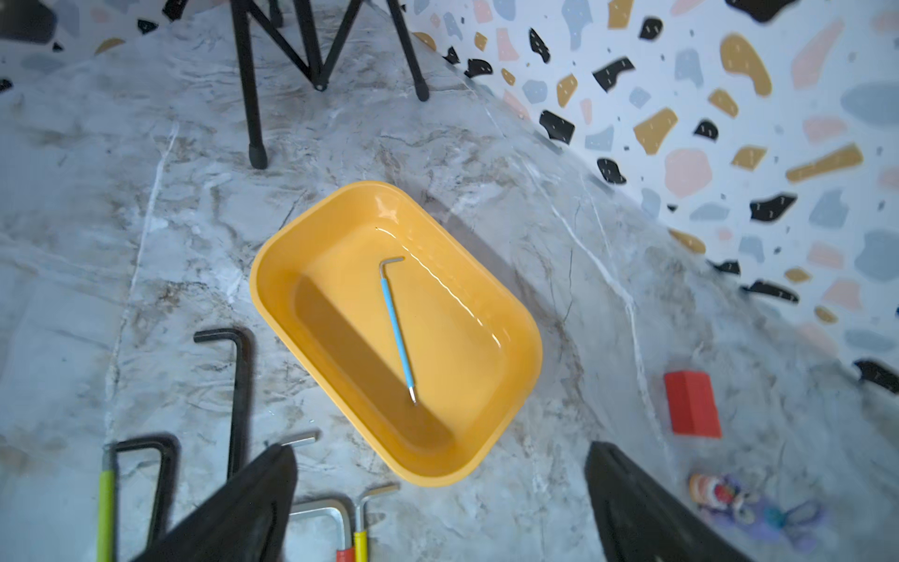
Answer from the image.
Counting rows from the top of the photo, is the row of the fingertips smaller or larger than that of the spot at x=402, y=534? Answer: The row number is smaller for the fingertips.
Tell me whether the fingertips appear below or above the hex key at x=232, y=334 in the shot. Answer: The fingertips appear below the hex key at x=232, y=334 in the shot.
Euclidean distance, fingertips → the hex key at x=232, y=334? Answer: It measures 0.279 metres.
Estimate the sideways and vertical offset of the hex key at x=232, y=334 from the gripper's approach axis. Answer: Move the gripper 0.198 metres to the left and 0.086 metres down.
